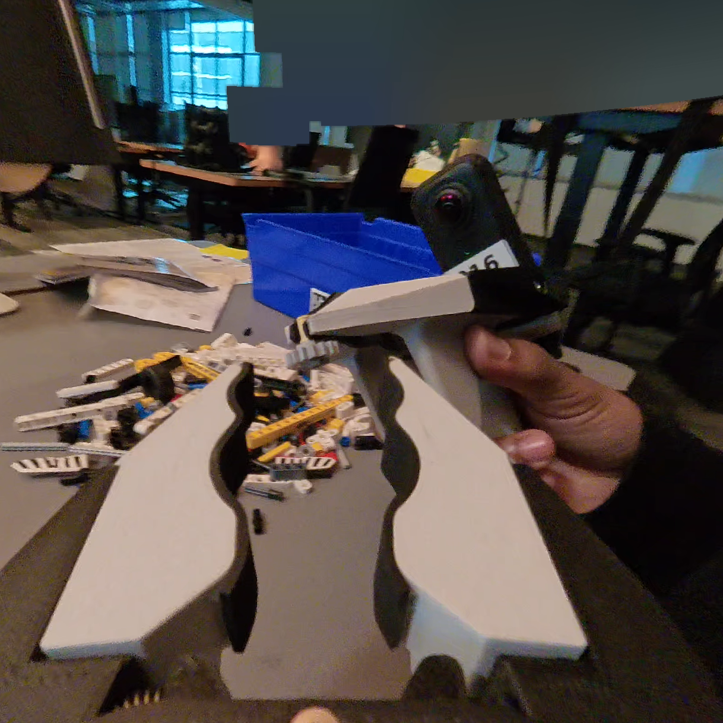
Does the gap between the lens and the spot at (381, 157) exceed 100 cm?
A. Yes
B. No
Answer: A
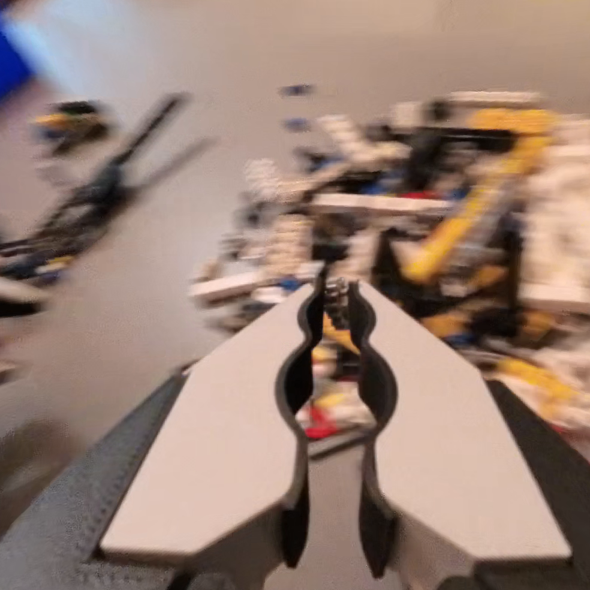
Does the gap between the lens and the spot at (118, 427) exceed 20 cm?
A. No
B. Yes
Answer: A
